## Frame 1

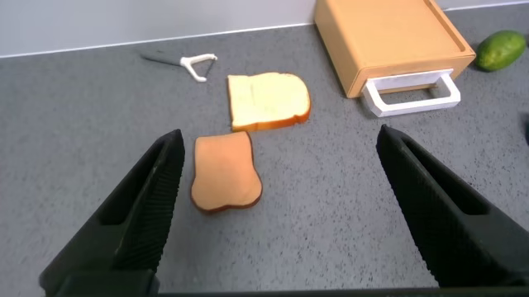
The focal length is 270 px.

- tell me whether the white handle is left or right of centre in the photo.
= right
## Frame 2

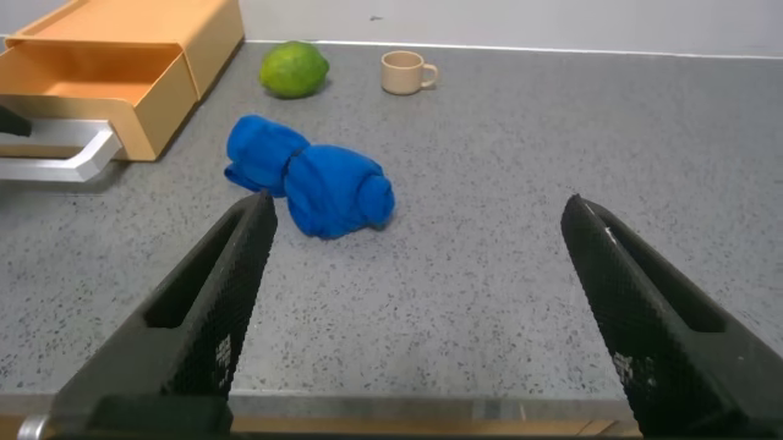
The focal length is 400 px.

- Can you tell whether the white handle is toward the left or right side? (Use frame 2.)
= left
